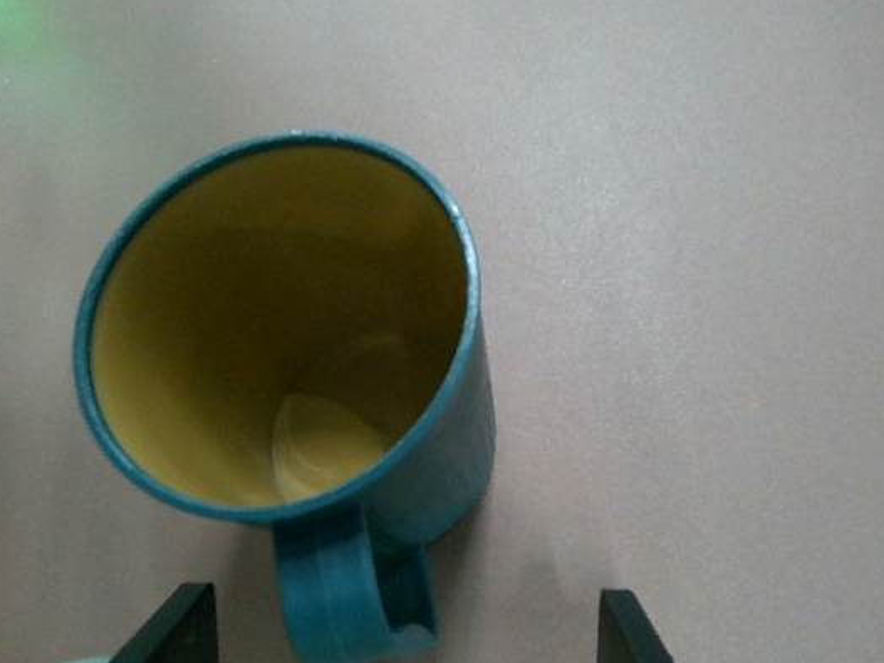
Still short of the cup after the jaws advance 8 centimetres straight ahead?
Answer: No.
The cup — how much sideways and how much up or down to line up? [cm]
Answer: 4.4 centimetres to the left, 6.0 centimetres up.
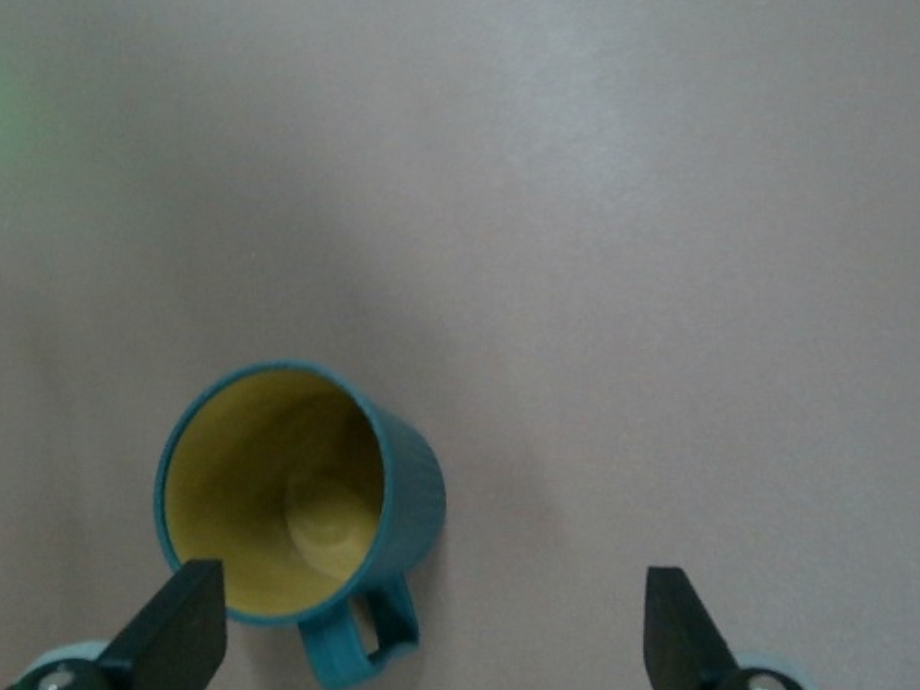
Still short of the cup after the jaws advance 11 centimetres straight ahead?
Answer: Yes.
